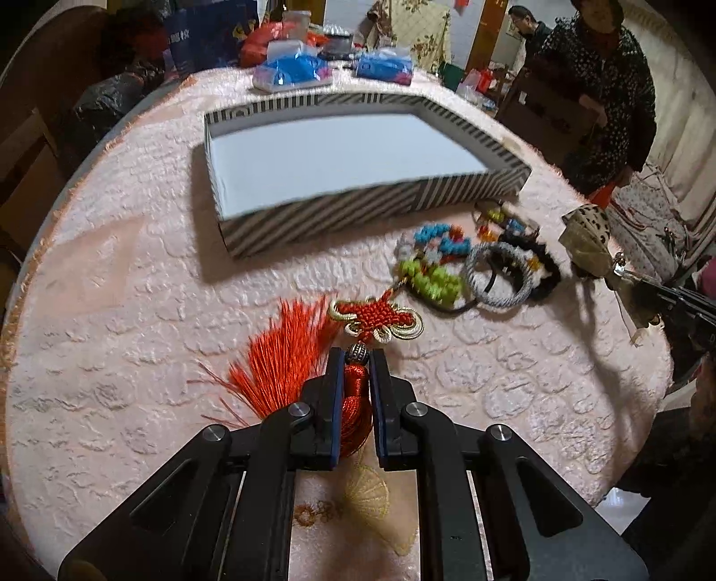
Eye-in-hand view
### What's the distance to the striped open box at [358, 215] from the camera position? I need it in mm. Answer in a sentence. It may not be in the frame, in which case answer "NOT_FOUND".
The depth is 194 millimeters.

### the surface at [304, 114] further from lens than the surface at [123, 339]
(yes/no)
yes

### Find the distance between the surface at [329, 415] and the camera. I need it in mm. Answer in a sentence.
I'd say 77 millimeters.

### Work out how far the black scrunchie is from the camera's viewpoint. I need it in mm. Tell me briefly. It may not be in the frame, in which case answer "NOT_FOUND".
Approximately 198 millimeters.

